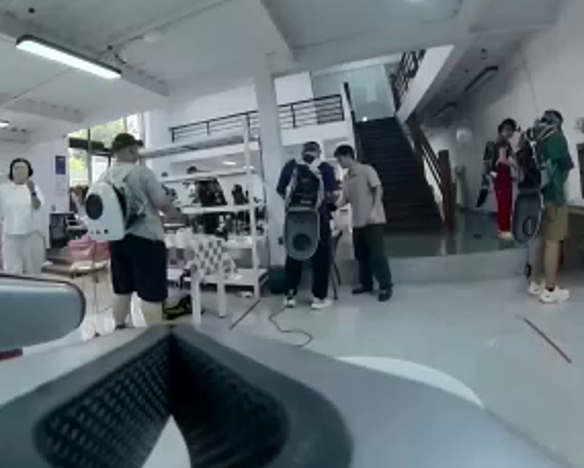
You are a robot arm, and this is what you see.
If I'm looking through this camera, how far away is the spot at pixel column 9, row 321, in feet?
0.3 feet.
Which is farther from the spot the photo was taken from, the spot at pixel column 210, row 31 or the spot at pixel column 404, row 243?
The spot at pixel column 404, row 243.
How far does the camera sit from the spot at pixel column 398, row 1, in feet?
8.6 feet.
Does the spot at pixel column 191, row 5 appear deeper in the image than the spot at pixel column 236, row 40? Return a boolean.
False
